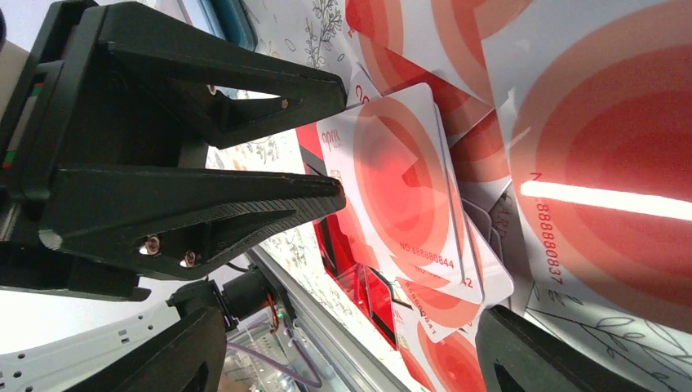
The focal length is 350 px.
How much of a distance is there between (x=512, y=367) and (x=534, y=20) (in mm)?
72

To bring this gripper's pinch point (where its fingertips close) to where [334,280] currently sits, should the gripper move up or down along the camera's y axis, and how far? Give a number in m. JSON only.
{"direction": "down", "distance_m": 0.023}

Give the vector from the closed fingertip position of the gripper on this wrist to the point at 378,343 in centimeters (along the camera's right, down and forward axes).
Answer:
(1.8, 5.9, 13.0)

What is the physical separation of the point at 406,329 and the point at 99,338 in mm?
387

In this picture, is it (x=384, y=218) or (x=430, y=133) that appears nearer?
(x=430, y=133)

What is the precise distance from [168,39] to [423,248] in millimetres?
107

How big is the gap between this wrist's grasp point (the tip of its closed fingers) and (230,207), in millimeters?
48

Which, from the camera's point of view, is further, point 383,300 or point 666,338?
point 383,300

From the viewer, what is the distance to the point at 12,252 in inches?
3.79

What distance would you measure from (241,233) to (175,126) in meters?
0.059

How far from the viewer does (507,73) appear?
6.9 cm

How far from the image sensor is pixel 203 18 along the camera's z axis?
0.198 m

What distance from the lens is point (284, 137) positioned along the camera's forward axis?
0.215 metres

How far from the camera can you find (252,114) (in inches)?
5.80

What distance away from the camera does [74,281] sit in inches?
4.46

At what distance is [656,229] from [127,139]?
5.74 inches

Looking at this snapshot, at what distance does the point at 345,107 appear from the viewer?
130 mm

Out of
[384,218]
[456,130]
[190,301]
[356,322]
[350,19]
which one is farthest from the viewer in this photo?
[190,301]

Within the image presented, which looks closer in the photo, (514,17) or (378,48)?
(514,17)

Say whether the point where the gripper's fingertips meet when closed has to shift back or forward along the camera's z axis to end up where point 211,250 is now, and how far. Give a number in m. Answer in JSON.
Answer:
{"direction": "forward", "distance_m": 0.037}

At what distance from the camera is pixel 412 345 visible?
0.573 feet

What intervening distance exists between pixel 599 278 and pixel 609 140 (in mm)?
30

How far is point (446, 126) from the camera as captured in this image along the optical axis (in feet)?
0.295

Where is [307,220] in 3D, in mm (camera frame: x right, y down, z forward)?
(-14, 7, 121)

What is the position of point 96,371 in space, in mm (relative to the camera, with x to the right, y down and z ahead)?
(-271, 186, 375)

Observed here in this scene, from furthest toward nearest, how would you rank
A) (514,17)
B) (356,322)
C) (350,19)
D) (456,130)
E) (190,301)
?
(190,301) → (356,322) → (350,19) → (456,130) → (514,17)

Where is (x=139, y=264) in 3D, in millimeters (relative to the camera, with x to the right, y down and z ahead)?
(-70, 22, 116)
